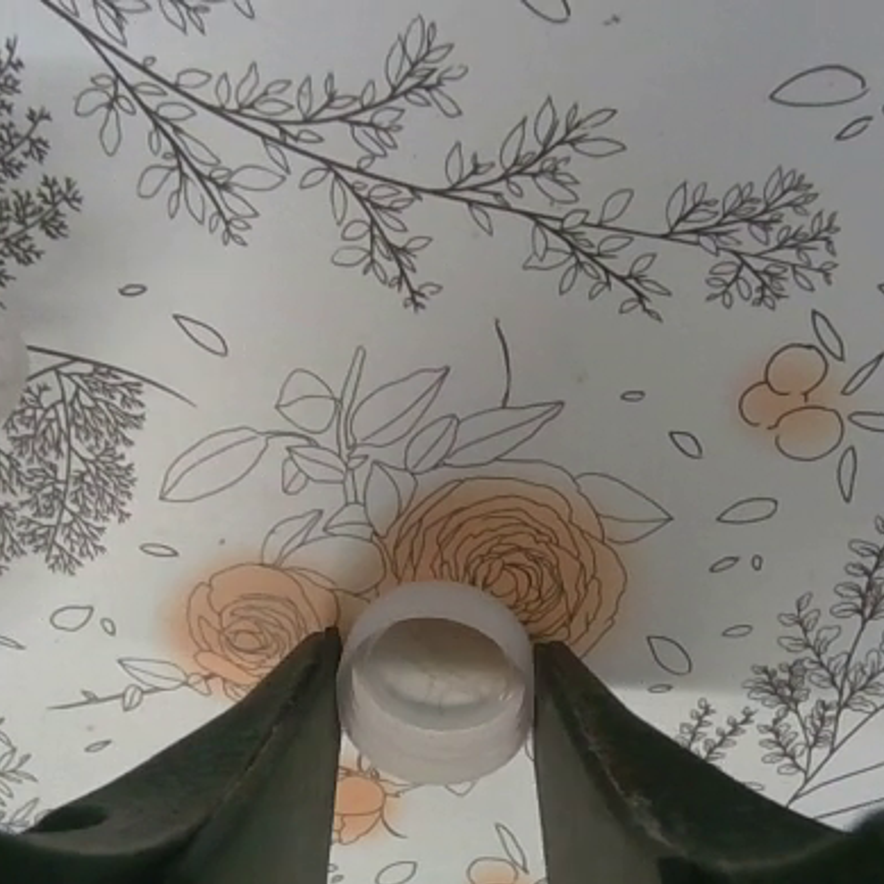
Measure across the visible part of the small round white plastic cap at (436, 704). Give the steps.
Actual span: about 3.3 cm
Opposite edges: (436, 582), (436, 782)
Span in the image = 782 - 582 = 200 px
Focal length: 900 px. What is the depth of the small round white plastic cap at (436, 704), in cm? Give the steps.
Distance from the camera = focal length * actual span / span in the image = 900 * 3.3 / 200 = 14.8 cm
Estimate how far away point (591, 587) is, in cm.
14.3
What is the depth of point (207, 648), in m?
0.15
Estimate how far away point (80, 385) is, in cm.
13.4
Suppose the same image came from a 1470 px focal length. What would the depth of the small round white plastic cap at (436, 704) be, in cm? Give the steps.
Distance from the camera = focal length * actual span / span in the image = 1470 * 3.3 / 200 = 24.3 cm
